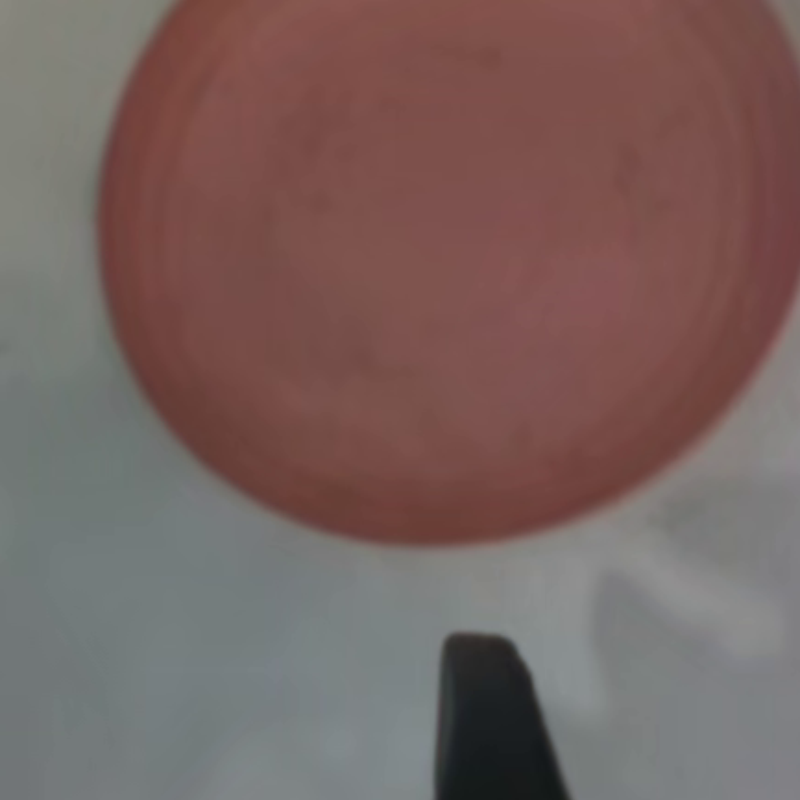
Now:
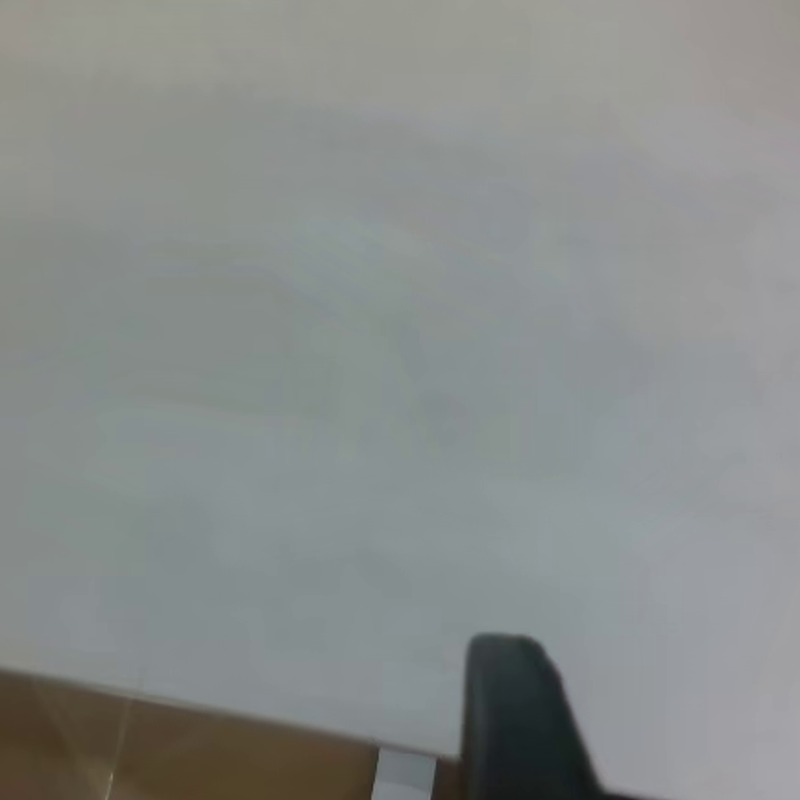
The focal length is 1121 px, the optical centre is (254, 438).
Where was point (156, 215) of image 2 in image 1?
[370, 633]
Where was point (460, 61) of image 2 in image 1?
out of view
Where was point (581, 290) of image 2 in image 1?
out of view
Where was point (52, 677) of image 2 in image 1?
out of view
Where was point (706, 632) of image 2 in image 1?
out of view
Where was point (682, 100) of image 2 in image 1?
out of view
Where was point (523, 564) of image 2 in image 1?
out of view
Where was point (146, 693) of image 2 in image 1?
out of view
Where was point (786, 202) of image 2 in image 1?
out of view
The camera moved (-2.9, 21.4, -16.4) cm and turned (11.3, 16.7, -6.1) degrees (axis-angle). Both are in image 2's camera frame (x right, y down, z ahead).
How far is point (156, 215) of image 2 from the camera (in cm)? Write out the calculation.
Same point in image 1: (370, 633)
Lens distortion: small
With the camera's turn undone = (370, 633) rotated by (-11.3, -16.7, 6.1) degrees = (1, 872)
Disparity in y = 872 - 215 = 657 px
Pixels from centre = 872 - 438 = 434 px
Depth = (focal length * move down - pixels from centre * move ahead) / disparity = (1121 * 21.4 - 434 * (-16.4)) / 657 = (23989.4 - (-7117.6)) / 657 = 31107 / 657 = 47.3 cm
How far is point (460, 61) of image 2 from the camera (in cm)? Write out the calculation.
Same point in image 1: out of view, so can't triangulate
Depth by eye ~ 49.8 cm
